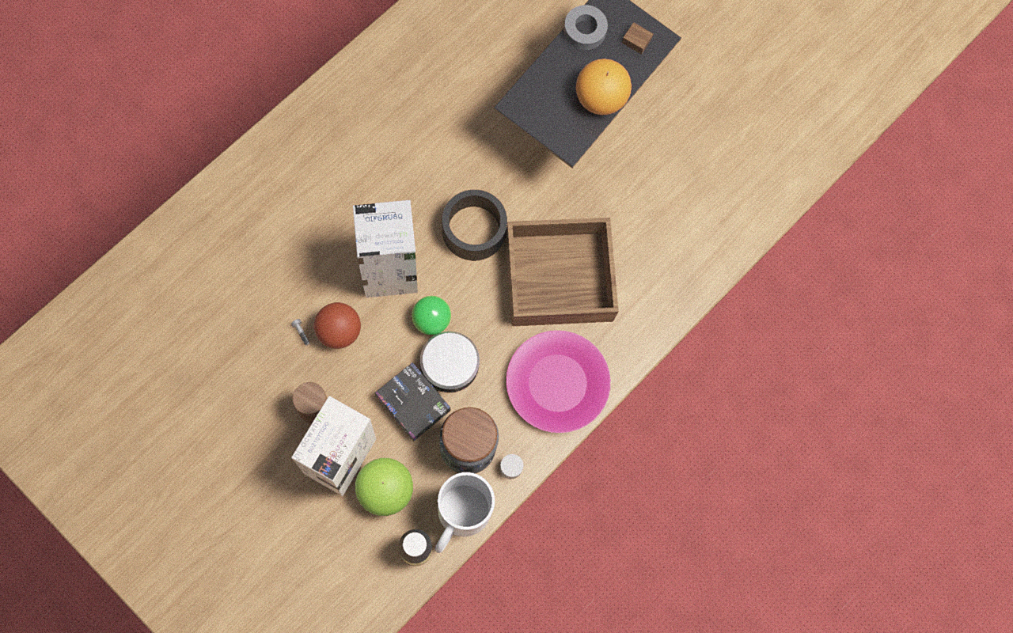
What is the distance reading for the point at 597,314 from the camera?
1.731m

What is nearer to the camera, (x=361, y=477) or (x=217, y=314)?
(x=361, y=477)

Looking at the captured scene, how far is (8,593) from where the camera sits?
2490 mm

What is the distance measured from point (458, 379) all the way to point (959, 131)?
1.737 meters

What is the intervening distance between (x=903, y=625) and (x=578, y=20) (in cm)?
156.0

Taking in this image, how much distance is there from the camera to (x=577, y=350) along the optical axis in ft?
5.746

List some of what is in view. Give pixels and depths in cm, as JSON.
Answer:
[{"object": "mug", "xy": [464, 506], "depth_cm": 169.0}]

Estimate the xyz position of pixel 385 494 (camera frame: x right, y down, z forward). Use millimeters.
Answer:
(-163, 240, 1621)

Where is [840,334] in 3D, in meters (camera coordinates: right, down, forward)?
(0.761, 0.041, 2.737)

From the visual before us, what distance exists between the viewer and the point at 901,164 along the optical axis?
285.6cm

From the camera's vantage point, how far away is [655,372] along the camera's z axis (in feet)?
8.824

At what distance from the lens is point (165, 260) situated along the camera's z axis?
1764mm

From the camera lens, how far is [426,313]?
170.7 centimetres

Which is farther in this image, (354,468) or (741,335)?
(741,335)

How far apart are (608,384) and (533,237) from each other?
25.0cm

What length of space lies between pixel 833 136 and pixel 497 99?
528mm

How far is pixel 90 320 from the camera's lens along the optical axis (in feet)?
5.689
